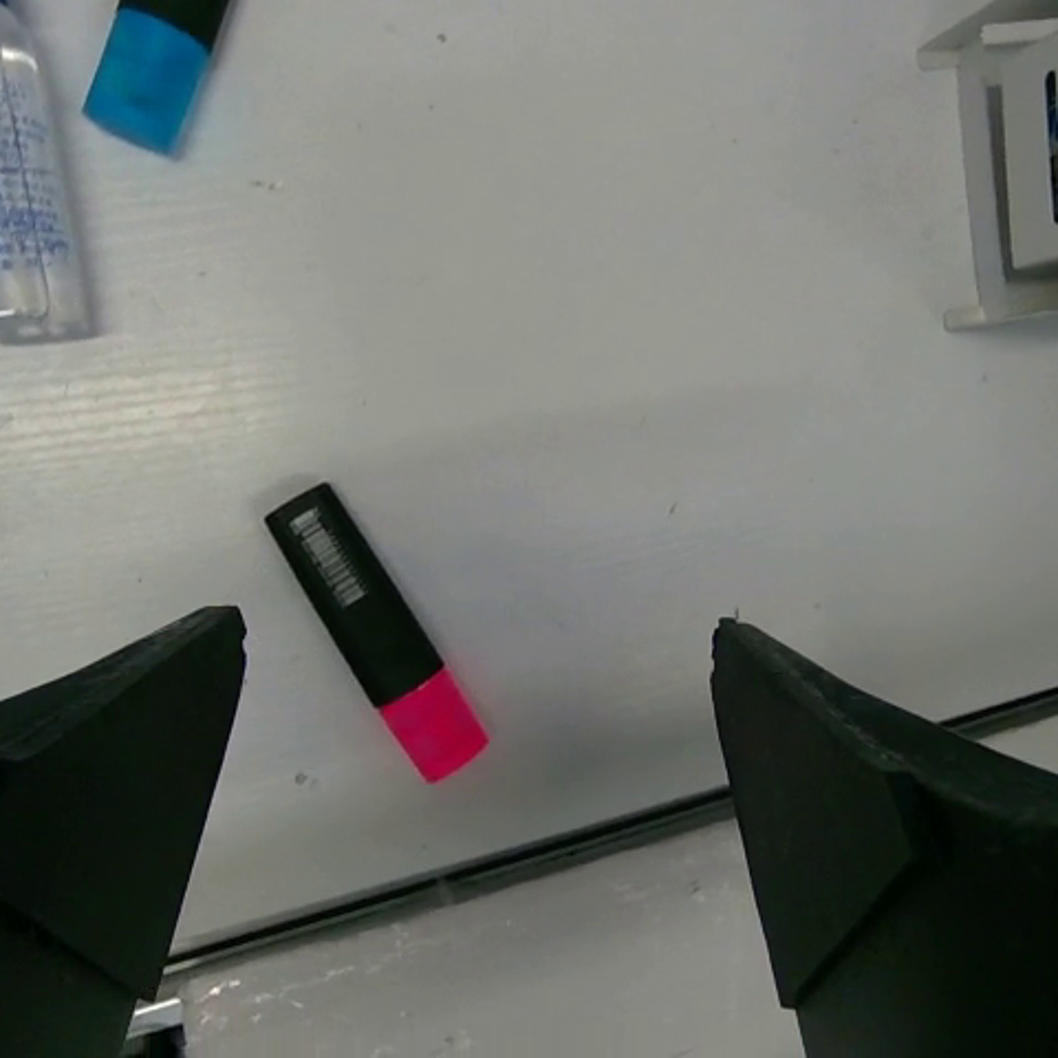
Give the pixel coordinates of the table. (684, 331)
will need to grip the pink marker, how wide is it 1.0 inches.
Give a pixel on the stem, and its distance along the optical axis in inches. No stem visible.
